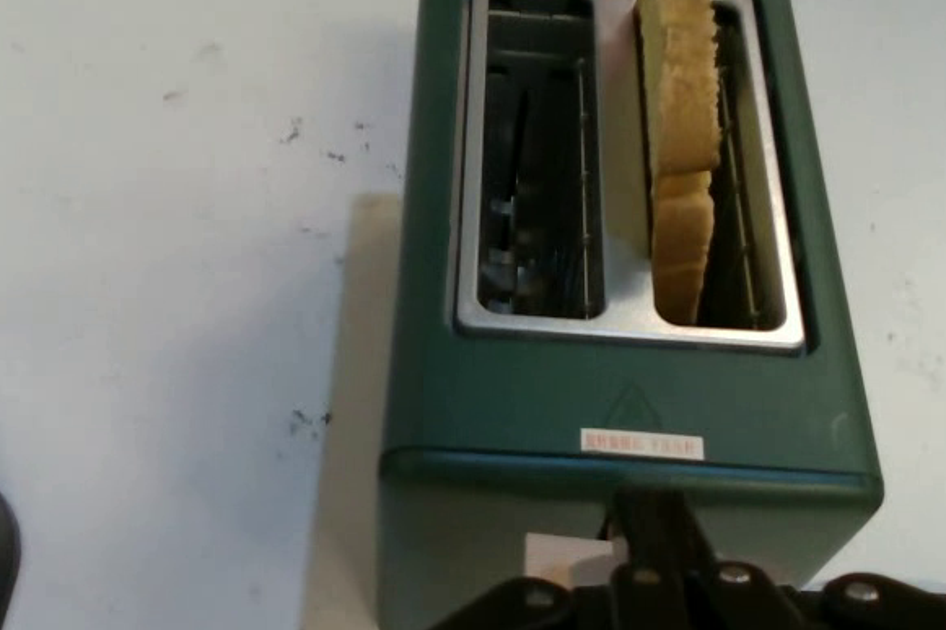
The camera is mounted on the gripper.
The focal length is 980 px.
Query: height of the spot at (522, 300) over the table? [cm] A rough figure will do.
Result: 7 cm
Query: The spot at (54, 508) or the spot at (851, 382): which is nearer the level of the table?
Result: The spot at (54, 508)
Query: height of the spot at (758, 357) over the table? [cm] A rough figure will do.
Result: 16 cm
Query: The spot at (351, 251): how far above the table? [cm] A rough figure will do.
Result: 0 cm
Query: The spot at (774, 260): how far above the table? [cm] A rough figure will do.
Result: 16 cm
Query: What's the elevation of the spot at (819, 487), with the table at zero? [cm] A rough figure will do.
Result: 16 cm
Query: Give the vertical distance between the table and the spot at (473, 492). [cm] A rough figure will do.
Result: 15 cm
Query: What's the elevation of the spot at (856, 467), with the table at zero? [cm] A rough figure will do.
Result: 16 cm
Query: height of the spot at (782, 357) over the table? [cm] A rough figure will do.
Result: 16 cm
